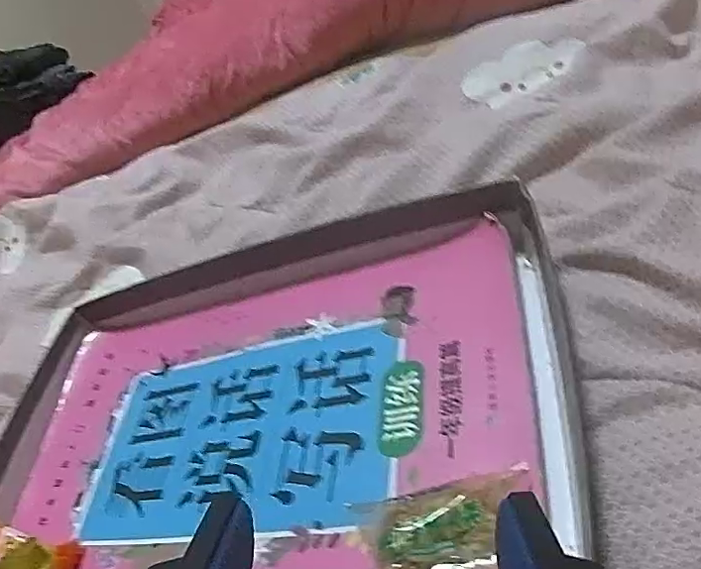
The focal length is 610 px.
Check whether the distance from the camera to the point at column 337, row 416 is below 10 cm. Reply YES or NO. NO
How far is the point at column 479, row 372 from me, looking through this camera? 24.7 cm
Give me the depth of the point at column 688, row 351. 21.0 cm
In this picture, how far from the camera is the point at column 291, row 379? 29.0 cm
Estimate the camera's range to the point at column 239, row 94. 69.8 cm
